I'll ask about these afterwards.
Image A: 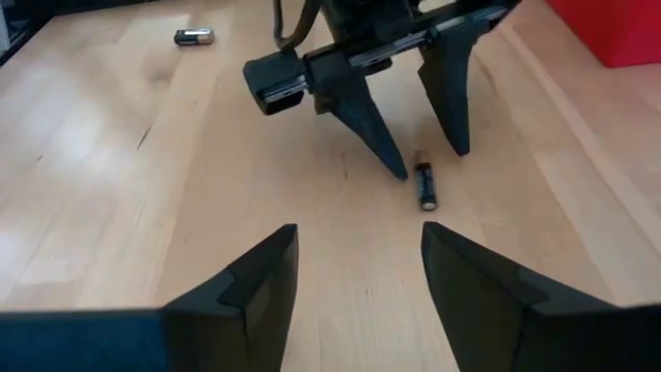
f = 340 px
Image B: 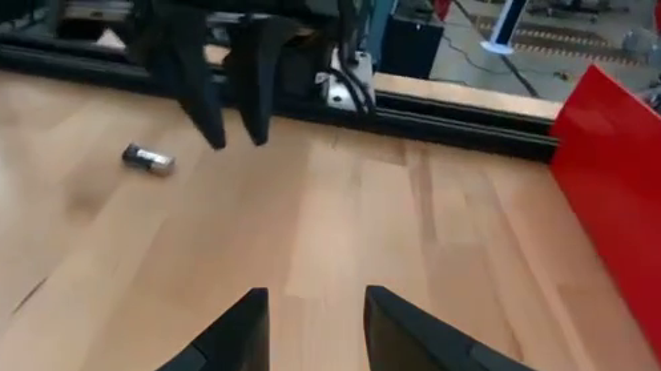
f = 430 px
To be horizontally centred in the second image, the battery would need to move right.
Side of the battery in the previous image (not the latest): left.
